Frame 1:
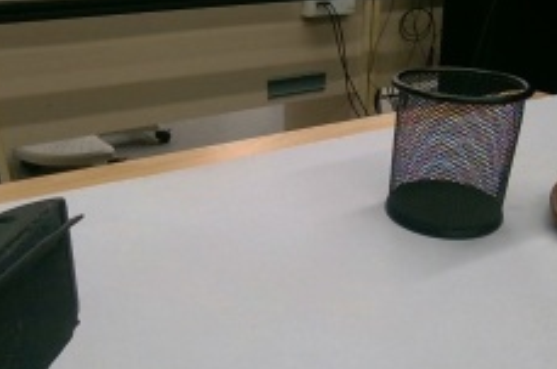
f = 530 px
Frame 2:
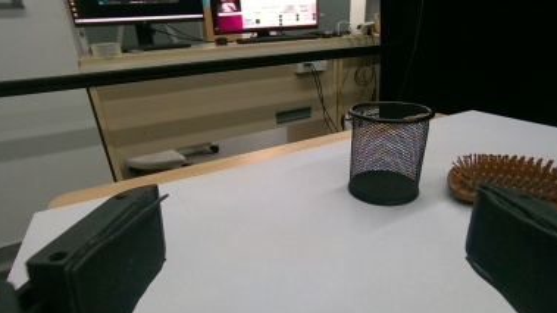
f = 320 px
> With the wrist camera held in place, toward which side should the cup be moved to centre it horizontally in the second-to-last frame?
Left.
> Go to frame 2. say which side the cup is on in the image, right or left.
Right.
